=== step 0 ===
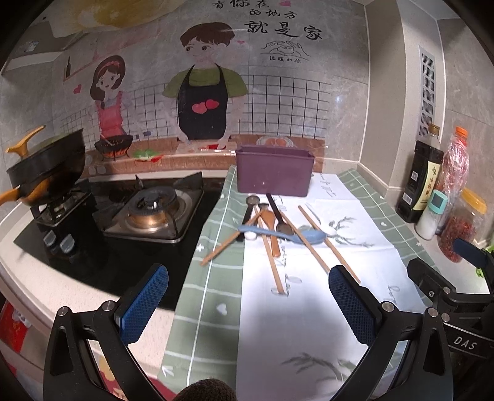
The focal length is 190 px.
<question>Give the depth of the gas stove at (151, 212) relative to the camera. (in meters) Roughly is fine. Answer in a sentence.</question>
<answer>The distance between the lens and the gas stove at (151, 212) is 0.35 meters.</answer>
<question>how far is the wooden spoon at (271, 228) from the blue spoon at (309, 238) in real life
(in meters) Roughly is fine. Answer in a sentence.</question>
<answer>The real-world distance between the blue spoon at (309, 238) and the wooden spoon at (271, 228) is approximately 0.07 meters.</answer>
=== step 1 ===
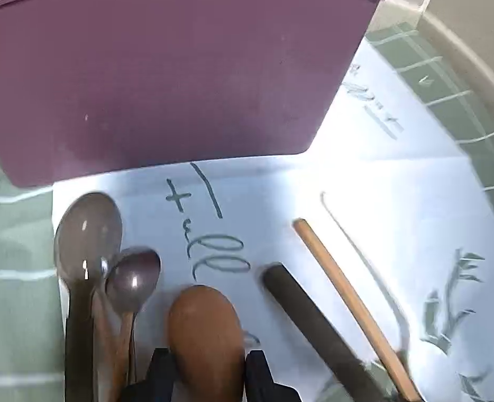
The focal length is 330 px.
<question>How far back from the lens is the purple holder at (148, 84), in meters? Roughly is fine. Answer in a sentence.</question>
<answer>The purple holder at (148, 84) lies at roughly 0.13 meters from the camera.</answer>
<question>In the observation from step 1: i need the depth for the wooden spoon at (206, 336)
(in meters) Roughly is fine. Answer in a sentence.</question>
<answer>Judging by eye, the wooden spoon at (206, 336) is 0.11 meters from the camera.</answer>
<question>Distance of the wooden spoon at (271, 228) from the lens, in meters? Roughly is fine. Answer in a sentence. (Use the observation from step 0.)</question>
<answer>The z-distance from the camera to the wooden spoon at (271, 228) is 0.36 meters.</answer>
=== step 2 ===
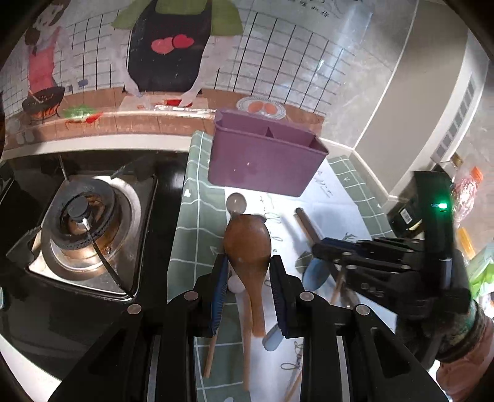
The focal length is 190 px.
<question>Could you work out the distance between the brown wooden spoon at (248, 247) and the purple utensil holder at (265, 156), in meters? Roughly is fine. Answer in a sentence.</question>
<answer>Going straight from the brown wooden spoon at (248, 247) to the purple utensil holder at (265, 156) covers 0.19 meters.</answer>
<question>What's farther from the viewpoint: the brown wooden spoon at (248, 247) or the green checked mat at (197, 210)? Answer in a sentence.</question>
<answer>Between the brown wooden spoon at (248, 247) and the green checked mat at (197, 210), the greater distance from the camera belongs to the green checked mat.</answer>
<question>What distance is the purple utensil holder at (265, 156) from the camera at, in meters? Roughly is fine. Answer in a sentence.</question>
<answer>Measured from the camera, the purple utensil holder at (265, 156) is 0.28 meters away.</answer>
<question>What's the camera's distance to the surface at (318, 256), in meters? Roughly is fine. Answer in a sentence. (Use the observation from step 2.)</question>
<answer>The surface at (318, 256) has a depth from the camera of 0.20 meters.</answer>
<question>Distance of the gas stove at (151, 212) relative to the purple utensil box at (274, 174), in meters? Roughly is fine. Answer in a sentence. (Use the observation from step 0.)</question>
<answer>A straight line from the purple utensil box at (274, 174) to the gas stove at (151, 212) would be 0.29 meters long.</answer>
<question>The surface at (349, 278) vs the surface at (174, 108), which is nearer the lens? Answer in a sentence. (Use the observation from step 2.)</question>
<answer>Between the surface at (174, 108) and the surface at (349, 278), the nearer to the camera turns out to be the surface at (349, 278).</answer>
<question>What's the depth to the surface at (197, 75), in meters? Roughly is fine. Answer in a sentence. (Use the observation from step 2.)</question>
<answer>The surface at (197, 75) has a depth from the camera of 0.31 meters.</answer>
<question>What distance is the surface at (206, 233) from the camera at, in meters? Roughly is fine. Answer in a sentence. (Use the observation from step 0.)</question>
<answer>Seen from the camera, the surface at (206, 233) lies at a depth of 0.32 meters.</answer>
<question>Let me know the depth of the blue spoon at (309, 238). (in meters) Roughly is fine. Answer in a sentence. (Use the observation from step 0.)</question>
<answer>Along the camera's viewing axis, the blue spoon at (309, 238) is 0.32 meters out.</answer>
